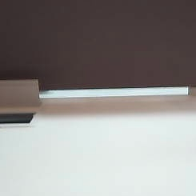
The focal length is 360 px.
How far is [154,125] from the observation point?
0.627 meters

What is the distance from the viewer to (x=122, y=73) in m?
0.748

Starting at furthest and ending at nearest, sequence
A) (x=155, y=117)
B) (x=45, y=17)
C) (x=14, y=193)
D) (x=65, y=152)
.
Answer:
(x=45, y=17) → (x=155, y=117) → (x=65, y=152) → (x=14, y=193)

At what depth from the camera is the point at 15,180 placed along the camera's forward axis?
0.478 meters

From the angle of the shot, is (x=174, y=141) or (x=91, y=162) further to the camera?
(x=174, y=141)

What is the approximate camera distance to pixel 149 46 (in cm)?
72.3

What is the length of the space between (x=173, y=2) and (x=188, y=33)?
0.066 metres

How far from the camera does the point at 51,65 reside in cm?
74.8

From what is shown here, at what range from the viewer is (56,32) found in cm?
72.2

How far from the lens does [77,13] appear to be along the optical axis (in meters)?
0.706

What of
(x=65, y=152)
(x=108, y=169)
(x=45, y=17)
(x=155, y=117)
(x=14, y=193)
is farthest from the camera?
(x=45, y=17)

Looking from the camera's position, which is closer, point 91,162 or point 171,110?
point 91,162

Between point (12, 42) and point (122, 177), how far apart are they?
0.390m

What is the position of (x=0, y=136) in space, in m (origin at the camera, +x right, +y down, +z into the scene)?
(-0.163, 0.065, 0.620)

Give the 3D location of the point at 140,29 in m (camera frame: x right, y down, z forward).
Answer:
(0.082, -0.132, 0.711)

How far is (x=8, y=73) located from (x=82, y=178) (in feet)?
1.182

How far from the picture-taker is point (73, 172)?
0.490 m

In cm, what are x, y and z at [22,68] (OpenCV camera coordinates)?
(-15.0, -5.8, 75.3)

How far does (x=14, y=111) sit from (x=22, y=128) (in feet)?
0.321

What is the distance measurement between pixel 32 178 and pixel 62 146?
9.7 cm

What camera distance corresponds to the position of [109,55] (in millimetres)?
735

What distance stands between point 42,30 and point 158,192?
0.420 m

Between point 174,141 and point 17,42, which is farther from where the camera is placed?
point 17,42
